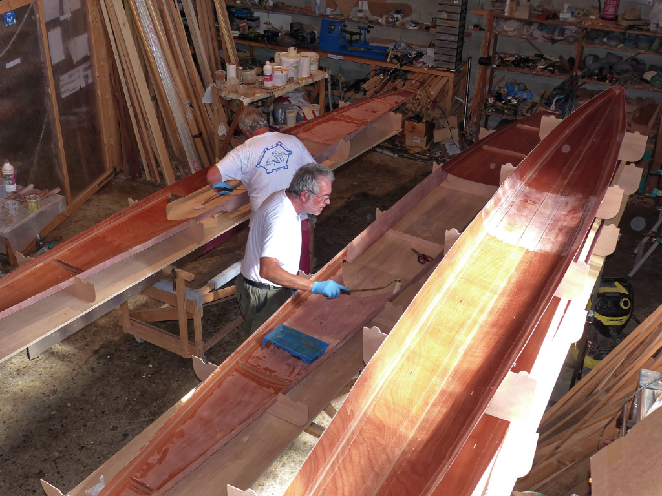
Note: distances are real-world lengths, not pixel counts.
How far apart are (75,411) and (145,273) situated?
1239mm

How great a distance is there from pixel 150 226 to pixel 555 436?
3316 millimetres

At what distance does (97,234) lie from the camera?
5039 mm

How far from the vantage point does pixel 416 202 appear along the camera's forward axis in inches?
228

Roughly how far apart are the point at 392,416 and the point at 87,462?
2602 mm

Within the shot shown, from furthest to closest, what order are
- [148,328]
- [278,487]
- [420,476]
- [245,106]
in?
[245,106] → [148,328] → [278,487] → [420,476]

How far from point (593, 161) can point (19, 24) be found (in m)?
5.58

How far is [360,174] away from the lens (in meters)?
8.98

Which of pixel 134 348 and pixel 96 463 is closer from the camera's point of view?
pixel 96 463

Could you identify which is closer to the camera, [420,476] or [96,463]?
[420,476]

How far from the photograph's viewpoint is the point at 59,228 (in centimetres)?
738

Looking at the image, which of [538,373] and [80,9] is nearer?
[538,373]

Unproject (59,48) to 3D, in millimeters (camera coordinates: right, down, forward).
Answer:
(-2958, -2176, 7105)

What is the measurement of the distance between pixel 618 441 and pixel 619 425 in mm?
778

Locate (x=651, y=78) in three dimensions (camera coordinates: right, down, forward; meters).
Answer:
(4.00, -2.12, 8.14)

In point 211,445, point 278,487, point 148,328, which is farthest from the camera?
point 148,328

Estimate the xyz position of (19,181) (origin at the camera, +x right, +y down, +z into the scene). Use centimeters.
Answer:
(-327, -70, 682)

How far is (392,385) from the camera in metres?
3.23

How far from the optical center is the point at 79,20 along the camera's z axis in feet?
24.2

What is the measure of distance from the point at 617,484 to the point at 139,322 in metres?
4.12

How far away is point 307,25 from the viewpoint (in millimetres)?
10539

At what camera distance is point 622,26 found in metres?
7.99

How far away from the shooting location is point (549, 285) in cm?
393
